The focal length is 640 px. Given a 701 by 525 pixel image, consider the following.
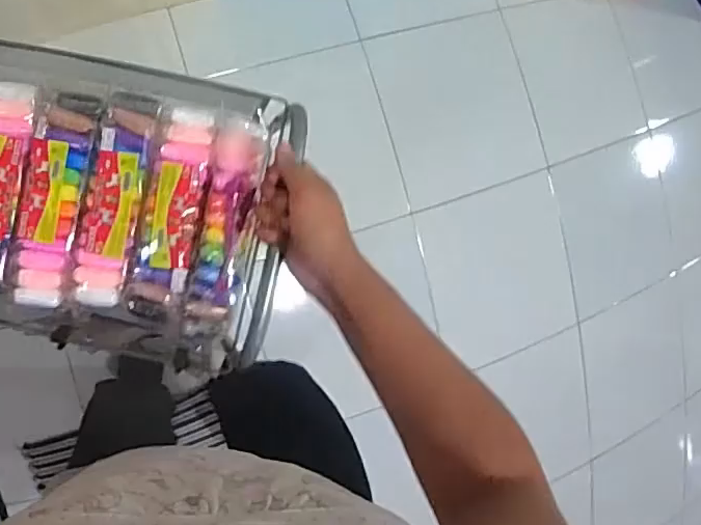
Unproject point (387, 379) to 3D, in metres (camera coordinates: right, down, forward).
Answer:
(0.030, 0.086, 0.474)

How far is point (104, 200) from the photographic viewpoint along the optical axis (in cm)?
55.9

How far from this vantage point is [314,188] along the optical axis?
0.53 metres

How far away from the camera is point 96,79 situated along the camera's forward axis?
55.1 cm

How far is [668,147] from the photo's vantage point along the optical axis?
174.3 centimetres

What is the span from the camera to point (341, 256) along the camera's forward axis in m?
0.51

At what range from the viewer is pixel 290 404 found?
831 millimetres

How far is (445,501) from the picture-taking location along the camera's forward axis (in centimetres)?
42.4

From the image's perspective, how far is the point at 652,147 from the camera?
169.9 centimetres

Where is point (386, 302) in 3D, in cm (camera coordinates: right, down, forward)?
(2.7, 3.0, 48.0)

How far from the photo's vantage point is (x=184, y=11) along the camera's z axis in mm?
1254

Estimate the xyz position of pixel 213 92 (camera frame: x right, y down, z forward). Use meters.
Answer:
(-0.128, -0.161, 0.582)
